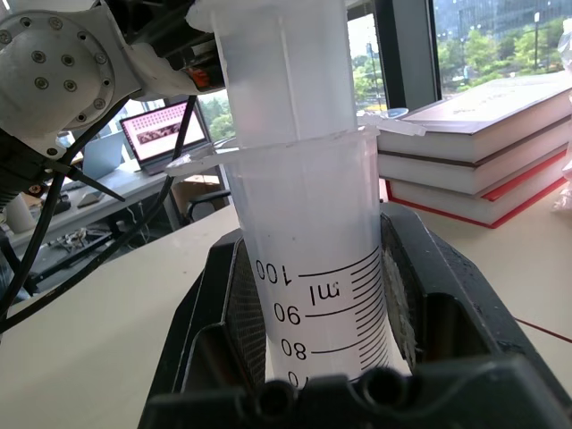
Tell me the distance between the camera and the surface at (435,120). approx. 45 cm
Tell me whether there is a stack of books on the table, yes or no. Yes, a stack of thick books is on the table.
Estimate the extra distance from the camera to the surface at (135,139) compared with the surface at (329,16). approx. 123 cm
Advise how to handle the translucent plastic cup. Grip it gently to avoid crushing it.
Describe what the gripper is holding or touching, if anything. The gripper is holding a translucent plastic measuring cup with black markings.
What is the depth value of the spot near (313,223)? approx. 7 cm
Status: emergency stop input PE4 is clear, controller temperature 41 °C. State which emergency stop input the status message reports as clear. PE4
